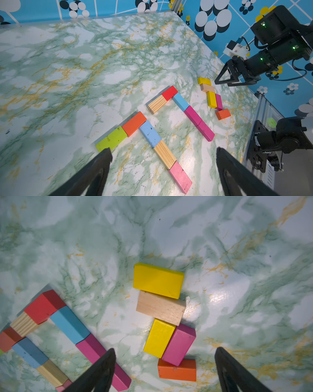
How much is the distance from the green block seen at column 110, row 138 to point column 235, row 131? Roughly 44.3 cm in a straight line.
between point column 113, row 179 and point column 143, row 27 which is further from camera Point column 143, row 27 is further.
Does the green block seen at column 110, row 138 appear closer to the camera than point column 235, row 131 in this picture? yes
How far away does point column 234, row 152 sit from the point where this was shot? Its depth is about 37.9 cm.
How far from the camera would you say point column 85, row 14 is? Maybe 41.8 cm.
